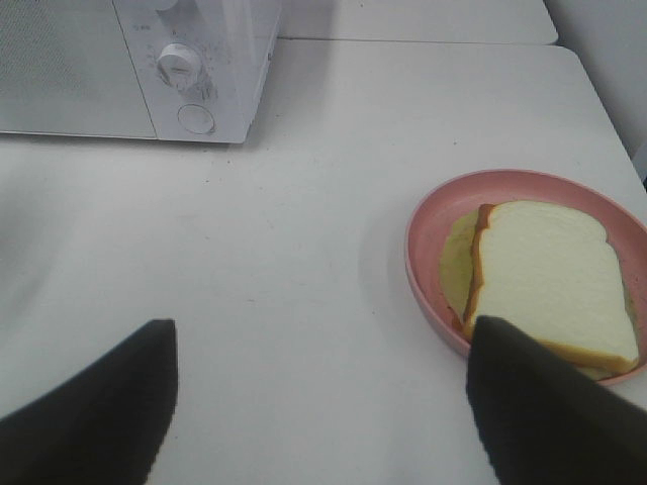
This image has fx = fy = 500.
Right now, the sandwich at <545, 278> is 29.6 cm from the gripper tips.
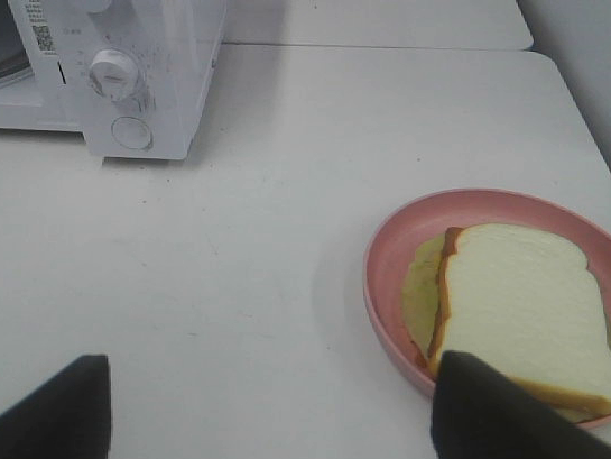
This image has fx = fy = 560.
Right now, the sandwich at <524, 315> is 29.5 cm from the gripper tips.
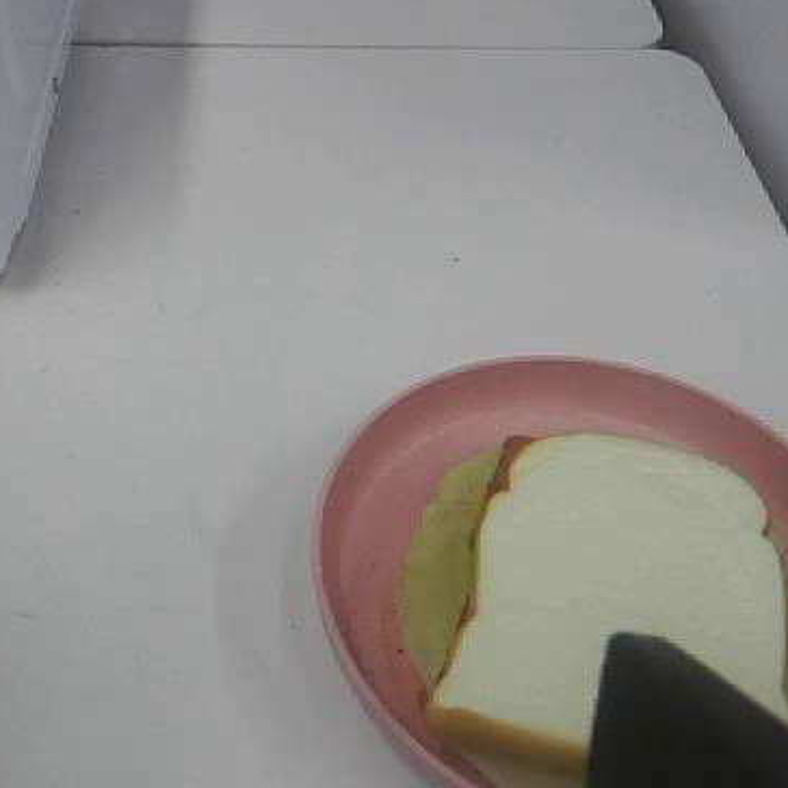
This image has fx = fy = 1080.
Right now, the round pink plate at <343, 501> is 30.1 cm from the gripper tips.
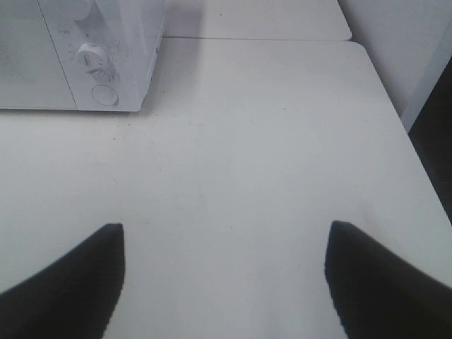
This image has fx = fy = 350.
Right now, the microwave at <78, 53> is 39.5 cm from the gripper tips.
